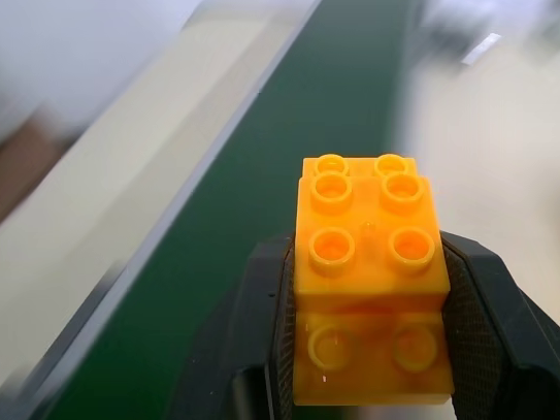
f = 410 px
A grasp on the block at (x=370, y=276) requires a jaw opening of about 3cm.
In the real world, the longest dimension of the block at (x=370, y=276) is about 6cm.
